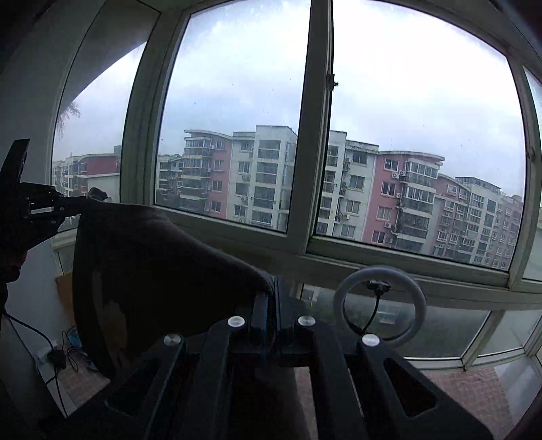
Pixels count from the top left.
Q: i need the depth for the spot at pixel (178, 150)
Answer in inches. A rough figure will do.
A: 29
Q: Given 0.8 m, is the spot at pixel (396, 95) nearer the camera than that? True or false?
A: True.
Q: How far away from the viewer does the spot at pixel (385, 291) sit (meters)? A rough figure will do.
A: 0.50
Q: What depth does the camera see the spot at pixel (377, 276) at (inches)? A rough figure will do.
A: 17
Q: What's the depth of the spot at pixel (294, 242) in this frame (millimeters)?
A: 610
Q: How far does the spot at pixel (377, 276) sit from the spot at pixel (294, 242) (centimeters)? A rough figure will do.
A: 26
